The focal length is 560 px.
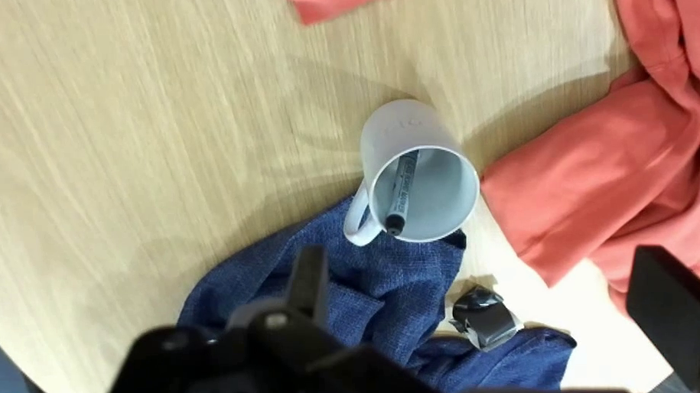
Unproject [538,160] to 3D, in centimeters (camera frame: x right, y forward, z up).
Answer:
(18.0, 52.7, 3.4)

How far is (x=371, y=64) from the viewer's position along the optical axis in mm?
514

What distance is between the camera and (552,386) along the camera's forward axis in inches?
28.53

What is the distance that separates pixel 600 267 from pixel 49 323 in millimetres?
603

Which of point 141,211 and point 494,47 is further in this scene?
point 141,211

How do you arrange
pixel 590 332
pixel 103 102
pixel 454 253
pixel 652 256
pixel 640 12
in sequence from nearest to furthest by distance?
pixel 652 256
pixel 640 12
pixel 103 102
pixel 454 253
pixel 590 332

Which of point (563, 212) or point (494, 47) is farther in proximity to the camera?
point (563, 212)

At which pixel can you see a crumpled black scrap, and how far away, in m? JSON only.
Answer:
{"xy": [487, 318], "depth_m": 0.613}

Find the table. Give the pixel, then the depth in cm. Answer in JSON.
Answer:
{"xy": [67, 116], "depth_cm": 51.9}

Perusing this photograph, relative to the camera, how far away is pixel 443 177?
1.662 ft

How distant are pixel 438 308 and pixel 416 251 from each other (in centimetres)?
8.2

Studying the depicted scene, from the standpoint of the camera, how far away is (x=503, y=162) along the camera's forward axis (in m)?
0.541

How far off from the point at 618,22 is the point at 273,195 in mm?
365

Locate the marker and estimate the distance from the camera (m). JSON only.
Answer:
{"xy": [403, 190], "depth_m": 0.466}

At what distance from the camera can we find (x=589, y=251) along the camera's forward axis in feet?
1.786

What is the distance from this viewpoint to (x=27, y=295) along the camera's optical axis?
0.612 meters

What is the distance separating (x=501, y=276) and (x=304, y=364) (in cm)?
57.7

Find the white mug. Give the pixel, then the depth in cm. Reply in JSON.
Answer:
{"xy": [403, 126], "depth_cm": 45.9}

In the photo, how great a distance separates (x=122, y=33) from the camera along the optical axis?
48.7 centimetres

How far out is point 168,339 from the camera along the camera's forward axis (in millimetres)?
107

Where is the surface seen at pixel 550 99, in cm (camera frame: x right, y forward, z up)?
(19.5, 53.9, 9.5)
